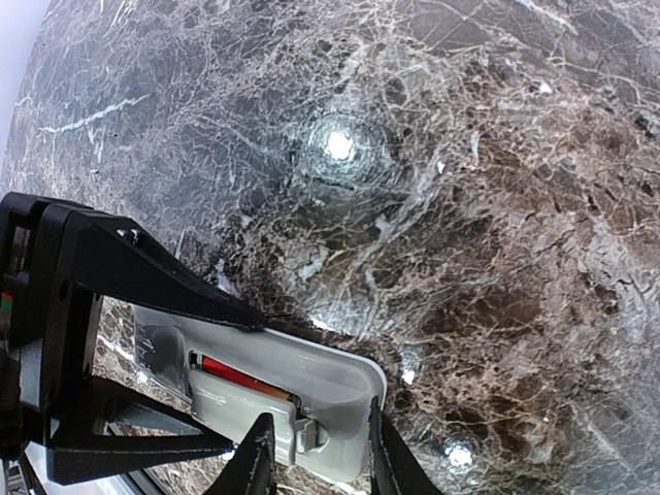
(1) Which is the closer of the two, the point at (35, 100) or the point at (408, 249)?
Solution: The point at (408, 249).
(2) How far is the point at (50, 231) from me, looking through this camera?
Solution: About 8.4 centimetres.
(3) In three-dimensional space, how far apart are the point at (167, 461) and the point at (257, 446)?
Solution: About 6.9 centimetres.
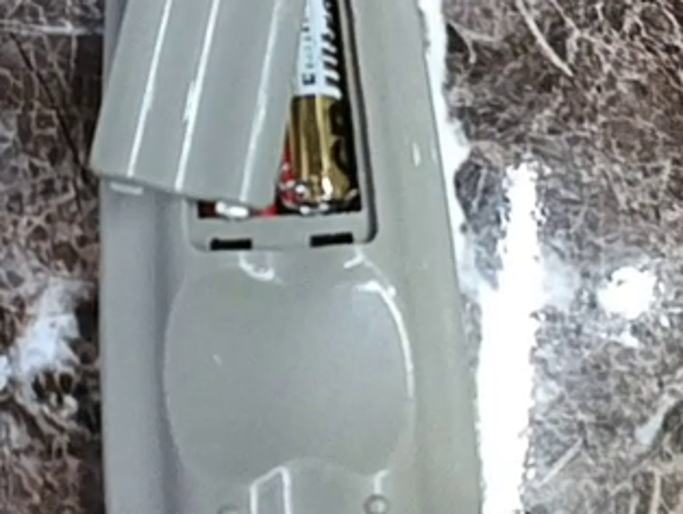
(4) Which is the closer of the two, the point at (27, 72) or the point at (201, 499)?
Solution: The point at (201, 499).
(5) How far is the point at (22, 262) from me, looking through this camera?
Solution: About 10.9 centimetres.
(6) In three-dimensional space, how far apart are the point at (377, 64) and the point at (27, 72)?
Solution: About 6.0 centimetres.
